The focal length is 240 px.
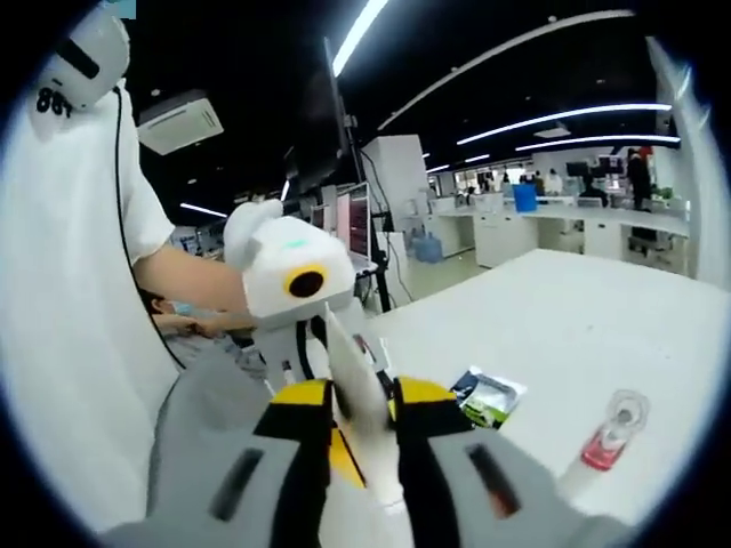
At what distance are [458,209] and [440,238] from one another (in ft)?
1.788

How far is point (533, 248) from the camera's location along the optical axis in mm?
2272

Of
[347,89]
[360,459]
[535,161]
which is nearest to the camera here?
[360,459]

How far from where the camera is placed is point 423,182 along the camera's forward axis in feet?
14.420

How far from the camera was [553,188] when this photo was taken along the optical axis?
3305 millimetres

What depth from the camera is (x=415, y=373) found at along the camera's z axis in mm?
403

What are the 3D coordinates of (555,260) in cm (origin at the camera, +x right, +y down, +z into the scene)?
(77.4, -4.8, 73.5)

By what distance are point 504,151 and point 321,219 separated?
16.107 feet

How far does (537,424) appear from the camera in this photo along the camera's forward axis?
21.0cm

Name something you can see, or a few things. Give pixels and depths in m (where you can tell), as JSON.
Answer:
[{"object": "bottle", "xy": [605, 440]}, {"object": "sachet", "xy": [489, 397], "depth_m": 0.291}, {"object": "white tube", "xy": [363, 417], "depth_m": 0.100}, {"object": "table", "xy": [594, 320]}]

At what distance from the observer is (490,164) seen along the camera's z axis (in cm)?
454.0

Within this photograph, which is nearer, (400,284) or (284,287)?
(284,287)

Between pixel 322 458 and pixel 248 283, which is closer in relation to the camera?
pixel 322 458

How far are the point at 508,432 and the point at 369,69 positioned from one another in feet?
10.536

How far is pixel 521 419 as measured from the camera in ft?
0.755

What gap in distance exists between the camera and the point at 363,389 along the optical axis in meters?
0.099

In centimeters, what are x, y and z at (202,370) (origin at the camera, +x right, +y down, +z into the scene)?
(-22.4, 13.7, 26.0)

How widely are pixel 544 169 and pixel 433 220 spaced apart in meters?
3.019
